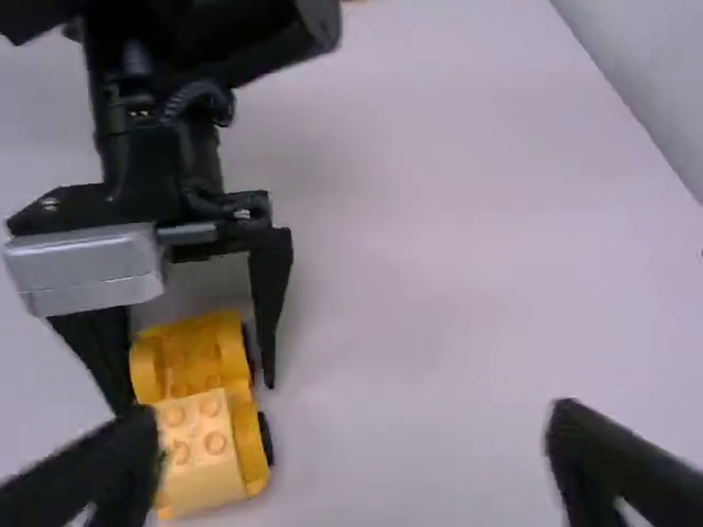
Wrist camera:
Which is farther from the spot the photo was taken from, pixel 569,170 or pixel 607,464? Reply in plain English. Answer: Depth comparison of pixel 569,170 and pixel 607,464: the farther is pixel 569,170.
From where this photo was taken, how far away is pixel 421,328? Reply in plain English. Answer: The picture puts pixel 421,328 at a depth of 26.6 centimetres.
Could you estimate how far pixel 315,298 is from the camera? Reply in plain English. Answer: The depth of pixel 315,298 is 26.9 centimetres.
